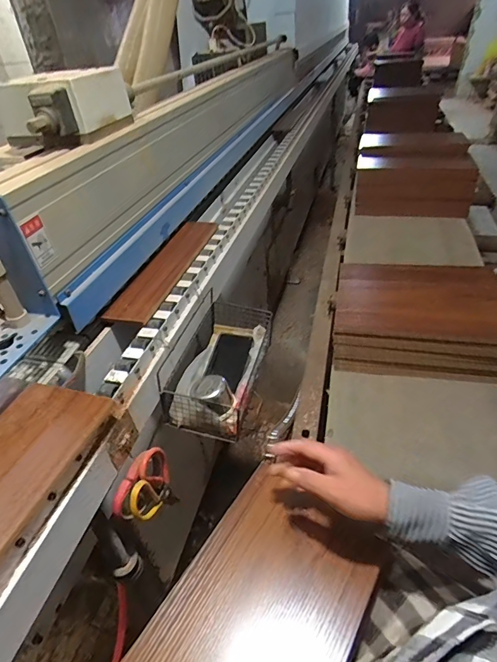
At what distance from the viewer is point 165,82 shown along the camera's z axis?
1.635 metres

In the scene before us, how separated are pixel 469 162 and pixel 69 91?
5.118 feet

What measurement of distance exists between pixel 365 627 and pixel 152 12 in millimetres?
2031

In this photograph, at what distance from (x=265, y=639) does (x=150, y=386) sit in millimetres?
355

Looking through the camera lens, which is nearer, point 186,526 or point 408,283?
point 408,283

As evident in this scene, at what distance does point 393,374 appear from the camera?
33.15 inches

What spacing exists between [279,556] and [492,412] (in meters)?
0.519

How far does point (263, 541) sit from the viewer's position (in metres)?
0.497

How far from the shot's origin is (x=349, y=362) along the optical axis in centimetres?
84.8

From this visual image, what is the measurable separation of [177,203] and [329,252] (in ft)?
2.738

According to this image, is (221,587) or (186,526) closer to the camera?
(221,587)

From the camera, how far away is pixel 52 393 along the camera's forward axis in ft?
1.703

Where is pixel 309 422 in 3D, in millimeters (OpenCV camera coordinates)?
(133, 201, 861)

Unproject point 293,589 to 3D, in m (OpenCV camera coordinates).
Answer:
(0.052, 0.301, 0.459)

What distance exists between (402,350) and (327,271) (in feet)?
2.070

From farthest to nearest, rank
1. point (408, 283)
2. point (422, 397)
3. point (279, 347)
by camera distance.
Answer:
point (279, 347), point (408, 283), point (422, 397)

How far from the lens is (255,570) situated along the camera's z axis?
47.1 cm

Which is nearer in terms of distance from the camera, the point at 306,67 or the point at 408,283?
the point at 408,283

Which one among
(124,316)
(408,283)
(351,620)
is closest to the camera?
(351,620)

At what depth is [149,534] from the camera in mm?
1129

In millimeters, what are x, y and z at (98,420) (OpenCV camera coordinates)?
(-185, 110, 487)

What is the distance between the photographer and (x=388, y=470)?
68.0cm

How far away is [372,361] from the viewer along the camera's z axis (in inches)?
32.83
